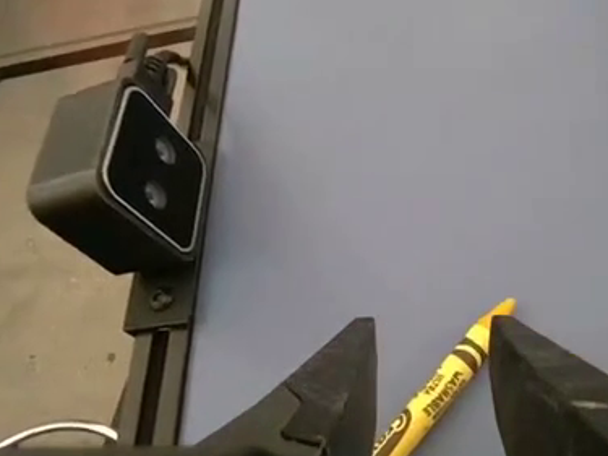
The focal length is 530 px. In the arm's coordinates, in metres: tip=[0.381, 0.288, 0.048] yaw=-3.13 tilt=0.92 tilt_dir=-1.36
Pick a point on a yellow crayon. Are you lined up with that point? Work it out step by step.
Yellow crayon: pixel (433, 401)
Where the gripper would land, going straight down: (461, 397)
Error right in the picture ≈ -0.007 m
Error up in the picture ≈ -0.001 m
Picture right, in the arm's axes = (cos(yaw), sin(yaw)) = (cos(-3.13), sin(-3.13)) = (-1.000, -0.012)
Picture up, in the arm's axes = (-sin(yaw), cos(yaw)) = (0.012, -1.000)
Move = error right · picture right + error up · picture up = -0.007 · (-1.000, -0.012) + (-0.001) · (0.012, -1.000) = (0.007, 0.001) m
New position = tip + move = (0.381, 0.288) + (0.007, 0.001) = (0.388, 0.289) m
Distance to move = √(0.007² + 0.001²) = 0.007 m
Lined up (within 0.02 m)? 0.007 < 0.02, so yes
